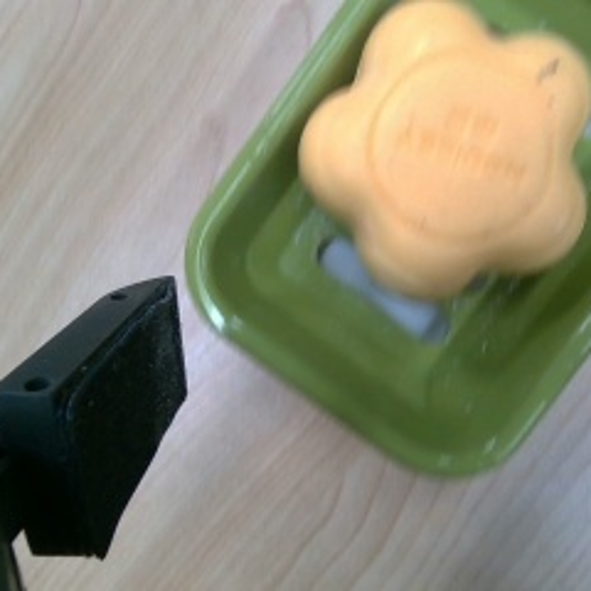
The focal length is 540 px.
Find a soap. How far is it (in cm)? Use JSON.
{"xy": [446, 148], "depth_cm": 10.4}
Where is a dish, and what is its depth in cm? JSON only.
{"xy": [518, 380], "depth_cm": 12.7}
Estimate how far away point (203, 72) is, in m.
0.154
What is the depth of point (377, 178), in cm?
10.5
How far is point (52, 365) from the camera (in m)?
0.068
